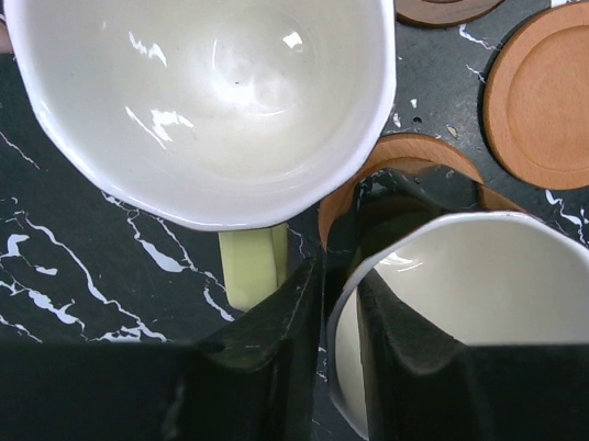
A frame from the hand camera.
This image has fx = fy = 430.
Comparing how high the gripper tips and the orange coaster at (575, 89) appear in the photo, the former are lower.
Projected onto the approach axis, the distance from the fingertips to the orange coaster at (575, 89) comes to 10.2 cm.
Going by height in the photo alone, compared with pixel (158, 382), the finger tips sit higher.
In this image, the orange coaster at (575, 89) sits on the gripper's right.
